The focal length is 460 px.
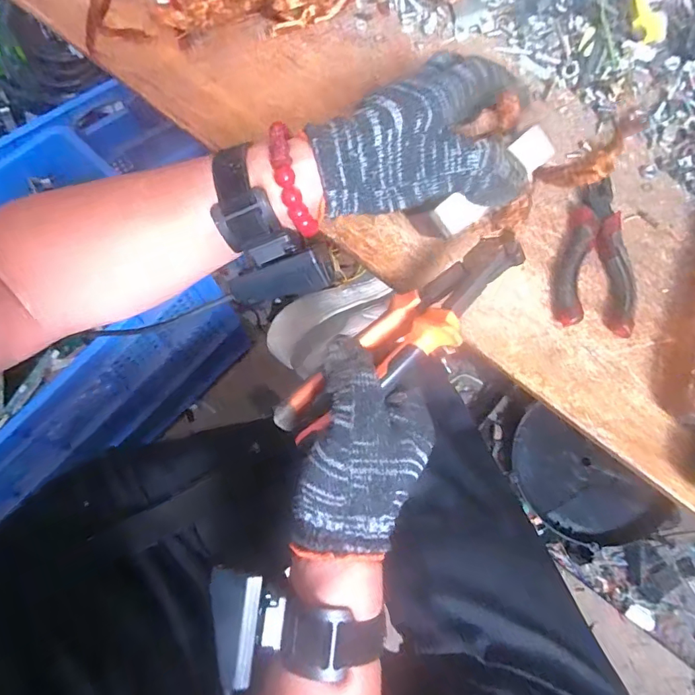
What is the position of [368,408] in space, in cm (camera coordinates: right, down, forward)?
(1.2, 3.5, 26.4)

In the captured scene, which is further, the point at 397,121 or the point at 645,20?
the point at 645,20

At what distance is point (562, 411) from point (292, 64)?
1.213 ft

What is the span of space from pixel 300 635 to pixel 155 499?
0.206 metres

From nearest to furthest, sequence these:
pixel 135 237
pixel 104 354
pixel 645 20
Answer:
1. pixel 135 237
2. pixel 645 20
3. pixel 104 354

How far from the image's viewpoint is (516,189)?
265mm

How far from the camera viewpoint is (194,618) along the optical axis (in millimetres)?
346

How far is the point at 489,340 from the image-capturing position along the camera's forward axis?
0.337 metres

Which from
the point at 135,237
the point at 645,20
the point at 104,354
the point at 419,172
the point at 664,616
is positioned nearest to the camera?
the point at 419,172

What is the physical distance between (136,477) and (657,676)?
3.442 feet

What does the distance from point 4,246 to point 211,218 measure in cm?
12.1

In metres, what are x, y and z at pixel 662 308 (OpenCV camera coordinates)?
(0.232, -0.028, 0.341)

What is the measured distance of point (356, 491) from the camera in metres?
0.255

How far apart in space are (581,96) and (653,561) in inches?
38.39

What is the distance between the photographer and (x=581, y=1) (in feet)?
1.346

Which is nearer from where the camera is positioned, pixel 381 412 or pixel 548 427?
pixel 381 412

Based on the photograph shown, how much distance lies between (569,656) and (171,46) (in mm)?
573

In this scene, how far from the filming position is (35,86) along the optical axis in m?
0.990

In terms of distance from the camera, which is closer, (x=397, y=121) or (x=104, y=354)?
(x=397, y=121)

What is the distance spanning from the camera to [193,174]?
280mm

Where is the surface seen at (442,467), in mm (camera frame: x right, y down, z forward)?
(82, 103, 398)

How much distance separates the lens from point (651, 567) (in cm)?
96.1

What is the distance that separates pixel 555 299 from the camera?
1.118ft
